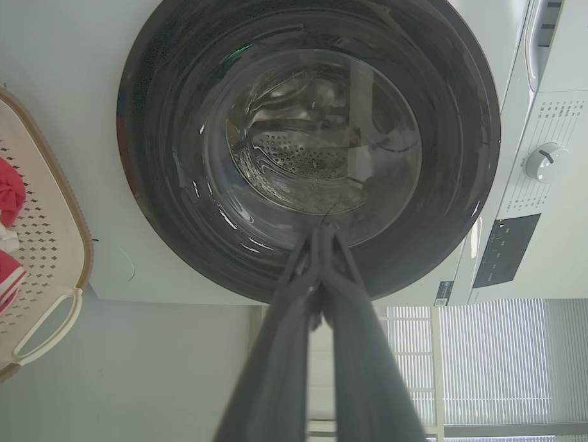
Question: Which is nearest the camera out of the spot at pixel (154, 239) and the door at pixel (311, 119)? Tell me briefly.
Answer: Closer: the door at pixel (311, 119)

Question: Check: the dial at pixel (545, 162) nearer than 700 mm to camera? Write 1 for yes and 0 for no.
Answer: 1

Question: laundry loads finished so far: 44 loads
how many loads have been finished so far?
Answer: 44 loads

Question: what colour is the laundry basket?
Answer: the basket is beige.

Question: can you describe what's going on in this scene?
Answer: a gripper is reaching toward the round, closed door of a white front-loading washing machine. a beige basket with some red and white laundry sits off to one side. the picture is turned sideways, and there are window blinds in the background.

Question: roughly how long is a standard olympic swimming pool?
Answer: an olympic swimming pool is 50 metres long.

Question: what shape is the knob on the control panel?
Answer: round

